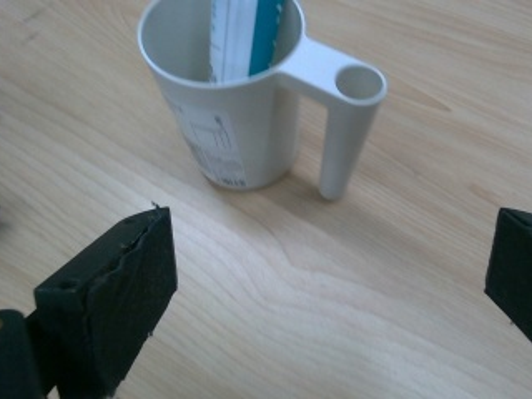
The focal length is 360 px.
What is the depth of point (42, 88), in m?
0.271
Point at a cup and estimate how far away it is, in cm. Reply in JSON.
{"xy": [235, 115], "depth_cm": 15.8}
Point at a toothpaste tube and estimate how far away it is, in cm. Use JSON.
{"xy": [245, 20], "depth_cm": 16.5}
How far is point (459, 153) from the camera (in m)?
0.250
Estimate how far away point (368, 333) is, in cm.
19.7
